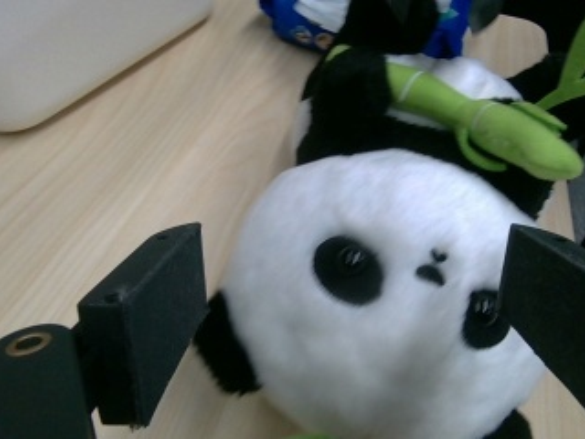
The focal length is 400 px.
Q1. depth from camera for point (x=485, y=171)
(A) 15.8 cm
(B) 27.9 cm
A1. A

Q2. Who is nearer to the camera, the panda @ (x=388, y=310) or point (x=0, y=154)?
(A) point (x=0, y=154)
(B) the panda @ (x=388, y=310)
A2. B

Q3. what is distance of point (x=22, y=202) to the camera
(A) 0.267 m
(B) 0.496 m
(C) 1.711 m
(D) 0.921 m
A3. A

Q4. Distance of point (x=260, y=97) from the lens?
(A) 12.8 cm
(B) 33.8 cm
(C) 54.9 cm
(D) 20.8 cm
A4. B

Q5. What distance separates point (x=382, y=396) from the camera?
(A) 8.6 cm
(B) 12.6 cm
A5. B

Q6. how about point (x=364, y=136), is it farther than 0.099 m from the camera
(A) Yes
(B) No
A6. A

